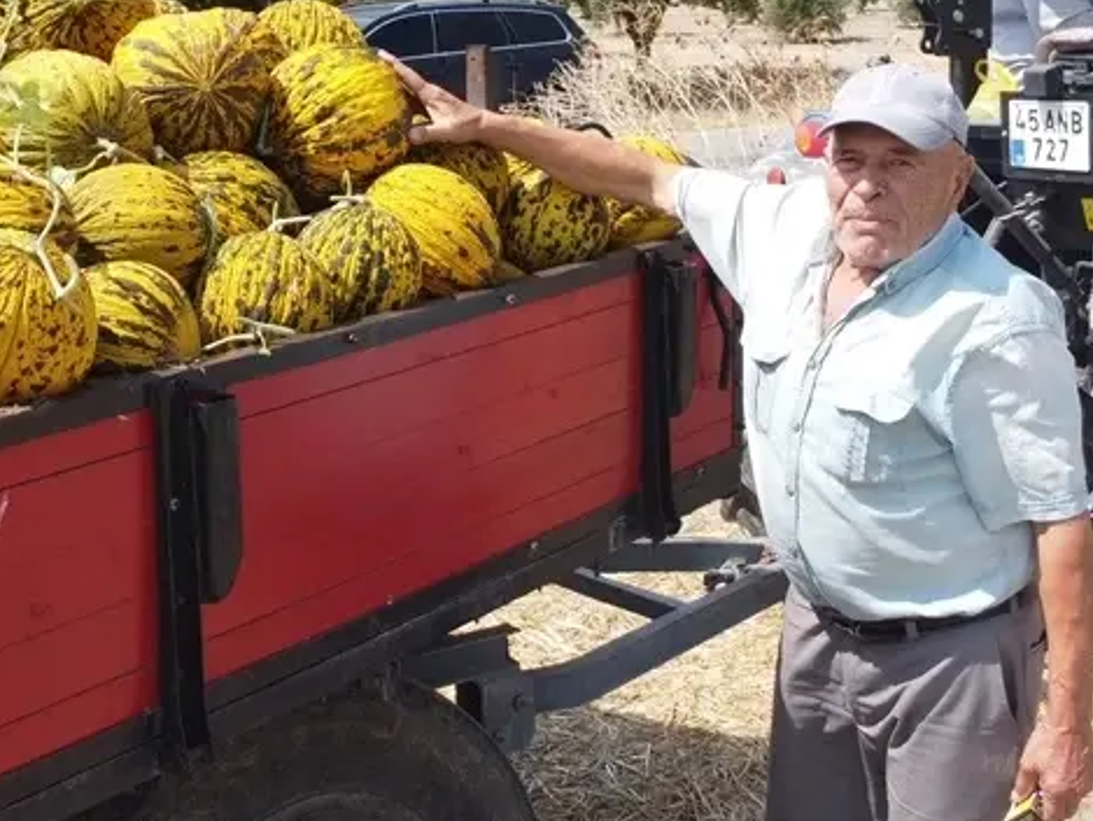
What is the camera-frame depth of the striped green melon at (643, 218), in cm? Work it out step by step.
Edge pixels: (648, 134), (637, 246)
Physical size across the line of sight ≈ 23.0 cm
Size in the image = √((648 - 637)² + (246 - 134)²) = 113 px
Focal length ≈ 1970 px
Distance = focal length × physical size / size in the image = 1970 × 23.0 / 113 = 401.0 cm
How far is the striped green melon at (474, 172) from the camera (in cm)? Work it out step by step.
Edge pixels: (418, 148), (504, 205)
Physical size across the line of sight ≈ 20.0 cm
Size in the image = √((504 - 418)² + (205 - 148)²) = 103 px
Distance = focal length × physical size / size in the image = 1970 × 20.0 / 103 = 382.5 cm
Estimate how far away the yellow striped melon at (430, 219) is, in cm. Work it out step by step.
Edge pixels: (407, 162), (480, 288)
Physical size across the line of sight ≈ 26.2 cm
Size in the image = √((480 - 407)² + (288 - 162)²) = 146 px
Distance = focal length × physical size / size in the image = 1970 × 26.2 / 146 = 353.5 cm
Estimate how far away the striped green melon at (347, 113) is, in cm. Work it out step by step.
Edge pixels: (322, 45), (322, 199)
Physical size across the line of sight ≈ 29.3 cm
Size in the image = 199 - 45 = 154 px
Distance = focal length × physical size / size in the image = 1970 × 29.3 / 154 = 374.8 cm
